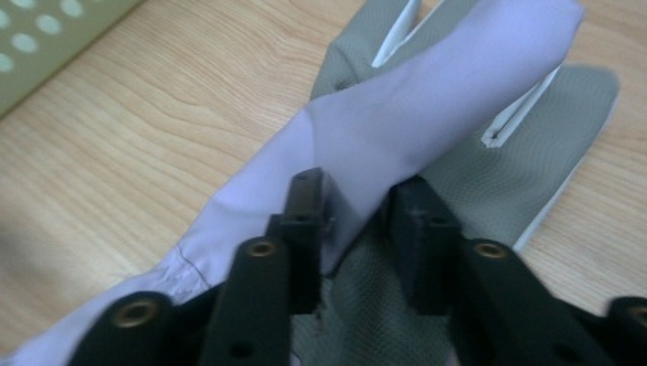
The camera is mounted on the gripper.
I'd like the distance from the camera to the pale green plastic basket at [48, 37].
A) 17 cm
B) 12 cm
A
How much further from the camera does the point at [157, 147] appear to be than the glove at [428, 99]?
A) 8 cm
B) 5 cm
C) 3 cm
A
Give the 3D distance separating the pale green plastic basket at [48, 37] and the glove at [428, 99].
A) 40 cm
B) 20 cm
B
